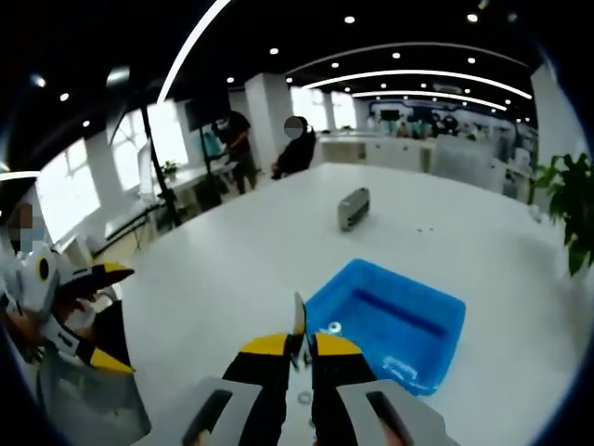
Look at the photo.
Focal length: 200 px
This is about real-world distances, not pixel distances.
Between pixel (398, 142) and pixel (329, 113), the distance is 390.0 cm.
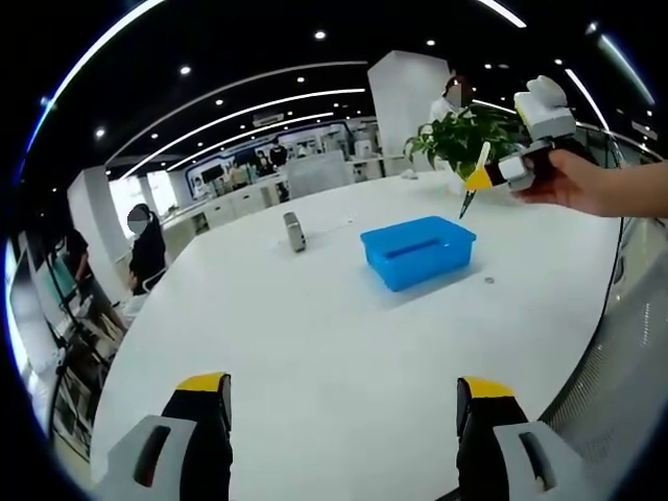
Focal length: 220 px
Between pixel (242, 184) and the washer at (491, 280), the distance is 540.7 cm.
